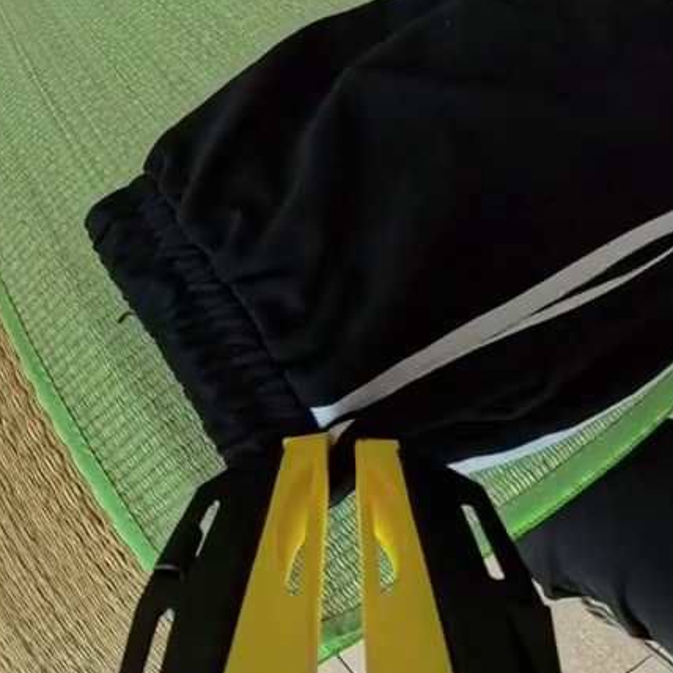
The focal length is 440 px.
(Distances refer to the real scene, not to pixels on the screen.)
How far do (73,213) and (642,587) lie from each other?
0.448 meters

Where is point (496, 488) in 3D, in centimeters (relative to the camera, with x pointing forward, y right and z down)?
(23.0, 9.1, 8.2)

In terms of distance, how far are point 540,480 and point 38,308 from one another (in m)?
0.332

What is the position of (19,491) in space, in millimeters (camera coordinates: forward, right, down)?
(237, -213, 89)

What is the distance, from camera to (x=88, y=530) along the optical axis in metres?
0.231

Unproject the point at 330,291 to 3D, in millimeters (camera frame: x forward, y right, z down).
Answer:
(216, -3, -22)

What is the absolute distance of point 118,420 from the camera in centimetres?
24.2

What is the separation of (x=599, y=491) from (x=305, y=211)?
0.835ft

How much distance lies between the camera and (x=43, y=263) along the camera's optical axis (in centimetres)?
26.5

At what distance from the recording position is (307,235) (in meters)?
0.221

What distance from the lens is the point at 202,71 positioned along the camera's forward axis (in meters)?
0.291

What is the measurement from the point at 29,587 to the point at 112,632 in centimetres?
7.1

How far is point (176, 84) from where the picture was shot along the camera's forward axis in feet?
0.954

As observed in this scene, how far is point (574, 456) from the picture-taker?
23.2 centimetres

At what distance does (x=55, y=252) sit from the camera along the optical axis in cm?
26.6

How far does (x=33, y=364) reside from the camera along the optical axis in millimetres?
252

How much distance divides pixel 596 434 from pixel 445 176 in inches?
6.68

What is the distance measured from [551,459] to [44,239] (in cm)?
35.3
